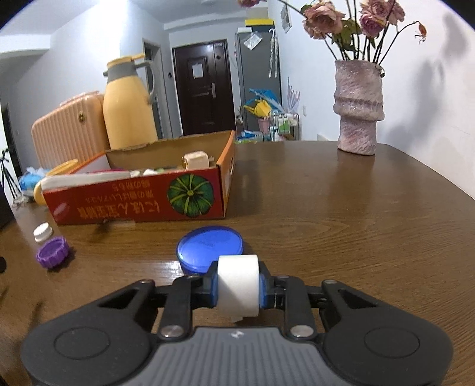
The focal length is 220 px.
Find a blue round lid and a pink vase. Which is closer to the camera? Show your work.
Blue round lid: at (209, 246), depth ≈ 21.5 cm
Pink vase: at (358, 110), depth ≈ 41.7 cm
Depths: 21.5 < 41.7
Answer: blue round lid
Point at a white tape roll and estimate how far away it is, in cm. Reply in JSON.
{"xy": [237, 282], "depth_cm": 10.9}
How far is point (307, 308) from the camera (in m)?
0.07
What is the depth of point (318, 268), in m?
0.19
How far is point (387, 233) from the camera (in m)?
0.22
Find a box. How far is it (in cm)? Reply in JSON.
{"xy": [142, 205], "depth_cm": 27.3}
